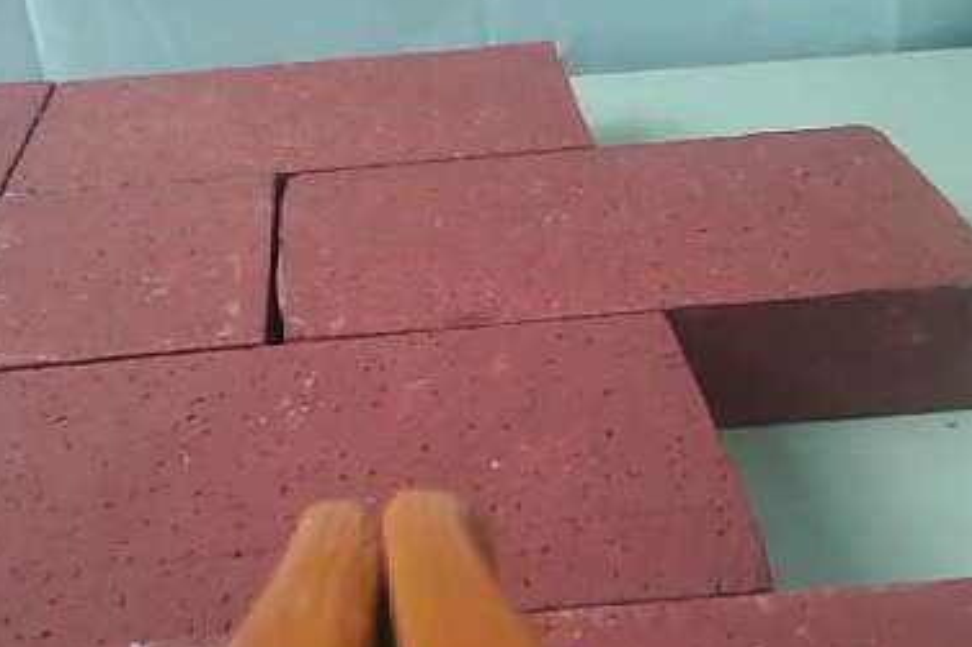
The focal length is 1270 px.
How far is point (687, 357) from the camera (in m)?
0.411
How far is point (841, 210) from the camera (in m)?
0.447
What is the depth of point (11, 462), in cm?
35.9
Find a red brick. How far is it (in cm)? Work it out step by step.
Location: (486, 101)
Edge pixels: (36, 139), (570, 94)
Size in the image = √((570 - 36)² + (139 - 94)²) = 536 px
Actual size ≈ 23.1 cm
Depth = focal length × actual size / size in the image = 1270 × 23.1 / 536 = 54.7 cm
